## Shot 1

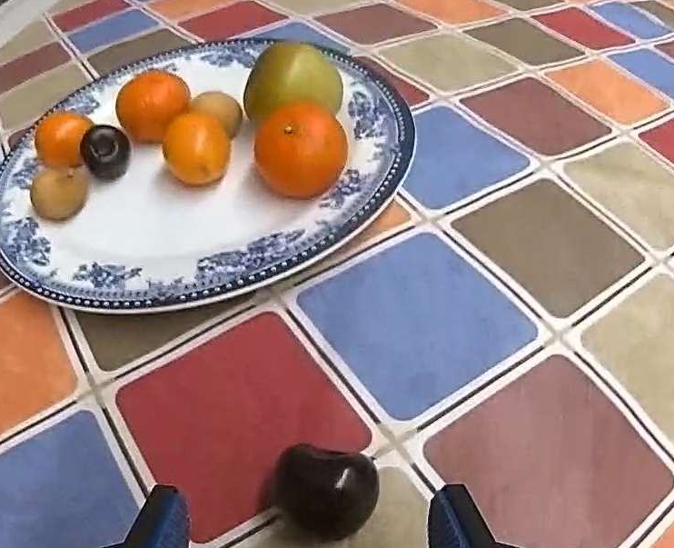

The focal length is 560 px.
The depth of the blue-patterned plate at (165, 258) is 22.1 centimetres.
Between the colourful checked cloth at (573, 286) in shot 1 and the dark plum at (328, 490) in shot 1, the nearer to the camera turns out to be the dark plum.
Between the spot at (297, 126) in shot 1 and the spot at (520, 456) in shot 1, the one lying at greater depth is the spot at (297, 126) in shot 1.
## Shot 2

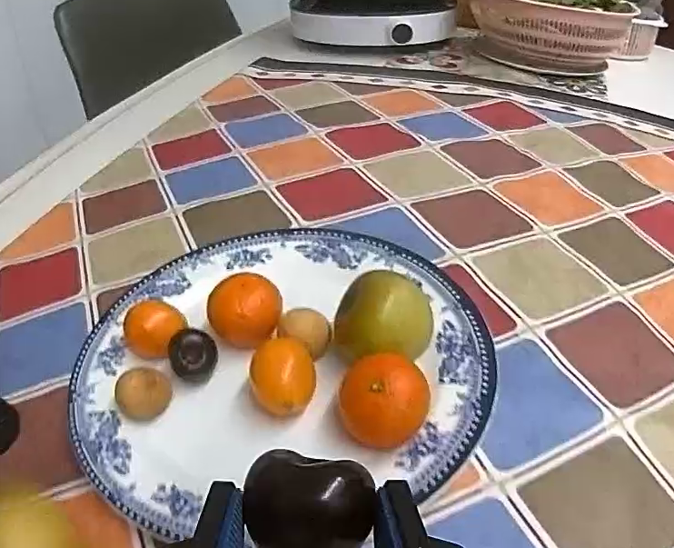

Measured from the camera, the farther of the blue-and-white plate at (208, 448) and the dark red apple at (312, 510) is the blue-and-white plate.
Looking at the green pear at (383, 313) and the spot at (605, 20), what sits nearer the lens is the green pear at (383, 313).
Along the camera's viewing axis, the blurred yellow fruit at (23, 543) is 17.0 centimetres out.
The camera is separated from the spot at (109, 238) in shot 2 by 39.8 centimetres.
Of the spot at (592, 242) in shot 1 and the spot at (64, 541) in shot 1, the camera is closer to the spot at (64, 541) in shot 1.
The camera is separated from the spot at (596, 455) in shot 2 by 23.4 centimetres.
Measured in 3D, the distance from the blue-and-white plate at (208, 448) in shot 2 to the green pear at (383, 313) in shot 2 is 10.2 centimetres.
